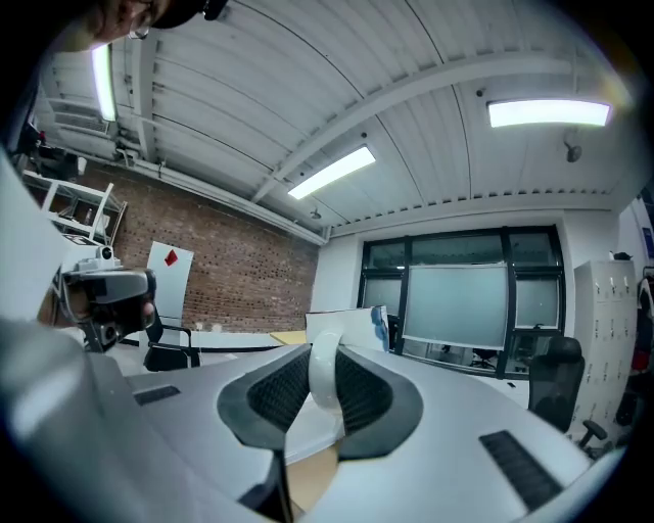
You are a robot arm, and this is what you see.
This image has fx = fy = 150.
Seen from the camera, point x=428, y=243 lies at a depth of 2.56 m.
Point x=369, y=210 sits 2.70 m from the camera.
The vector from point x=358, y=294 to point x=318, y=263 has a length of 1.27 m.
The Euclidean distance from point x=358, y=187 to point x=435, y=292 measures 2.12 m.
In camera coordinates, point x=358, y=187 has a depth of 2.15 m.
In terms of distance to the camera, between point x=318, y=263 and point x=435, y=292 the larger belongs to point x=318, y=263.
